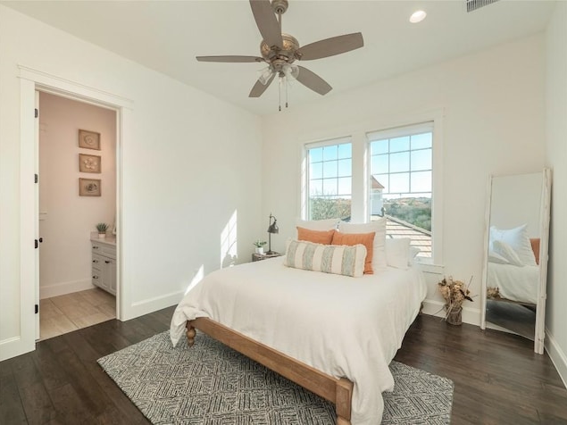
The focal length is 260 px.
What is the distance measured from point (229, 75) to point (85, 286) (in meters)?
3.78

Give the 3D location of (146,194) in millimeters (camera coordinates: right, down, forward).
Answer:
(-1629, -218, 3117)

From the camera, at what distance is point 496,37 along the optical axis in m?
2.54

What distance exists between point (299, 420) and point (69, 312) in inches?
121

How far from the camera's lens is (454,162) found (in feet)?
9.62

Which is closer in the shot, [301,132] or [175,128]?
[175,128]

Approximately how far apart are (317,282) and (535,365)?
71.9 inches

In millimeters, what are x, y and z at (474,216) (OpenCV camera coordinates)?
(2067, 44, 2814)

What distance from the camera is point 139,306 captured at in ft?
9.94

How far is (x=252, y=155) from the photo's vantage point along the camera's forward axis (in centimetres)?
454

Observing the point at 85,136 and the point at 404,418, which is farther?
the point at 85,136

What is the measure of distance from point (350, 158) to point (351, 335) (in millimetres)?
2834

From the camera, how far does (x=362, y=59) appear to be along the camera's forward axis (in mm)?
2885

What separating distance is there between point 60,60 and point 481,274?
469 centimetres

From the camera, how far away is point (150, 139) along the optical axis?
10.3 feet

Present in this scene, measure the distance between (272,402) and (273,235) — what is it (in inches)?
117

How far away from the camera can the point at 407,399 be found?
66.3 inches

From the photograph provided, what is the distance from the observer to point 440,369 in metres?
2.01

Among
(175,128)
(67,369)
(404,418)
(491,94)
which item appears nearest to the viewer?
(404,418)

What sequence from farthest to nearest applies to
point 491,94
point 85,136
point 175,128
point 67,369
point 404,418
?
point 85,136 → point 175,128 → point 491,94 → point 67,369 → point 404,418

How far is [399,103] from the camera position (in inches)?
128

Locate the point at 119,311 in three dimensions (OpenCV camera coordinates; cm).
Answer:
(-184, 110, 292)

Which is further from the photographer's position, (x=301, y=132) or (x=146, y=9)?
(x=301, y=132)
